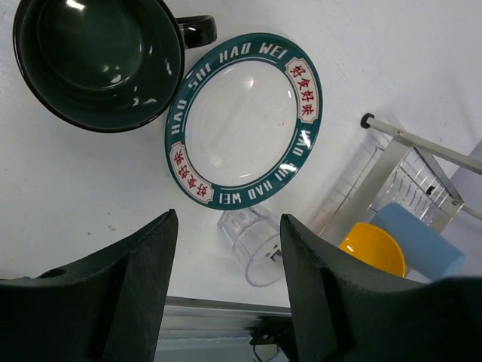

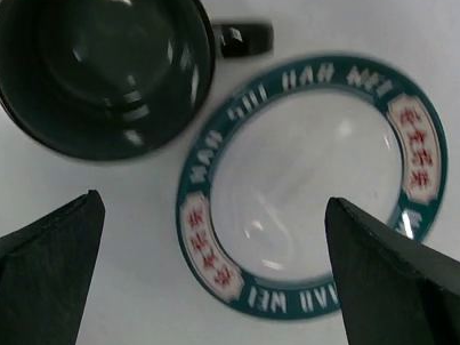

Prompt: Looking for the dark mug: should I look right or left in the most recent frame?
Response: left

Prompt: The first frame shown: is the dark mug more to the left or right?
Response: left

